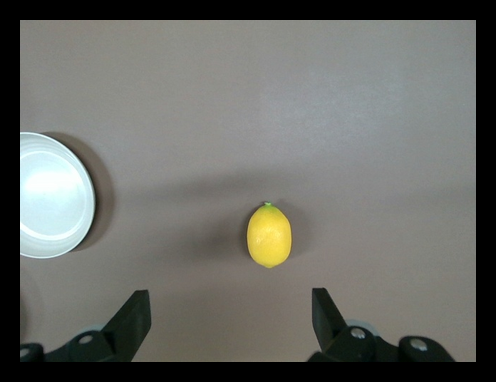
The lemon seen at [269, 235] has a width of 6.1 centimeters.
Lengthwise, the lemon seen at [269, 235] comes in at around 9.0 centimeters.
